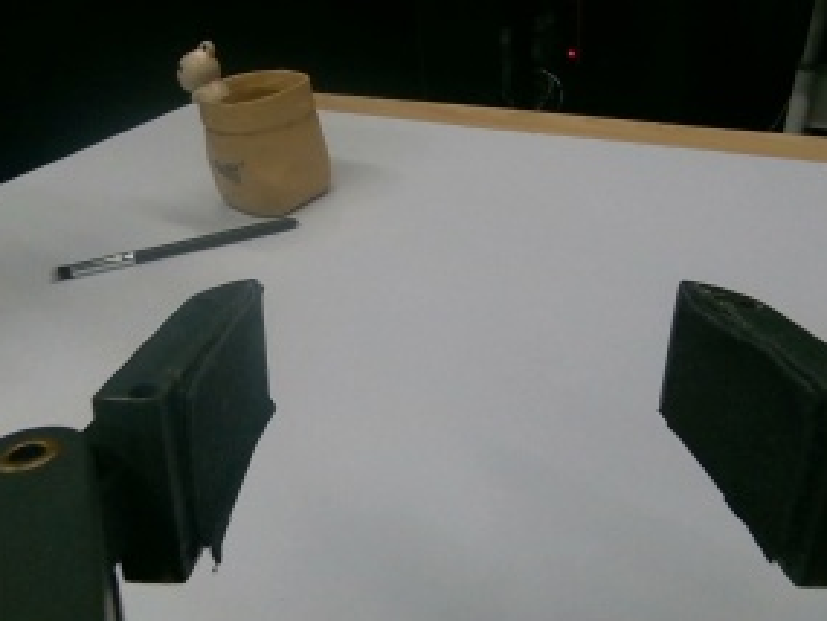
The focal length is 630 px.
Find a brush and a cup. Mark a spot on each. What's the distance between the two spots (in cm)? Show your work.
Brush: pixel (175, 251), depth ≈ 38.8 cm
Cup: pixel (265, 140), depth ≈ 38.6 cm
Difference across the image ≈ 8.7 cm
Depth difference = 38.8 − 38.6 = 0.2 cm
Distance = √(difference across the image² + depth difference²) = √(8.7² + 0.2²) = 8.7 cm
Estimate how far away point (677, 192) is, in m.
0.367
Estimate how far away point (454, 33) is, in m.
1.559
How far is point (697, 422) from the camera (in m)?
0.093
